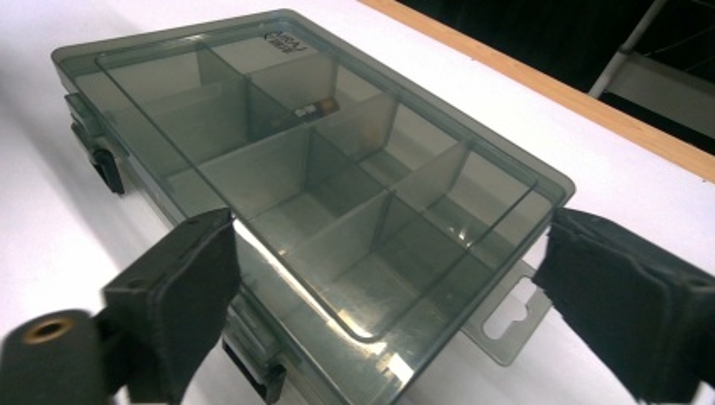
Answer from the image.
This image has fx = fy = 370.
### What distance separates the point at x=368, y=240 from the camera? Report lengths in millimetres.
About 156 mm from the camera.

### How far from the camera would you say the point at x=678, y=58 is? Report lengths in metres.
About 1.370 m.

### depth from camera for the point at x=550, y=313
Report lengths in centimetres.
It's roughly 16.6 cm from the lens.

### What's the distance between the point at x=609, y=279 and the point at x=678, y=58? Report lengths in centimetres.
Somewhere around 182.7 cm.

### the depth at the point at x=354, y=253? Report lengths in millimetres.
Around 155 mm.

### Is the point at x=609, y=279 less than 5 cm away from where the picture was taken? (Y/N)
N

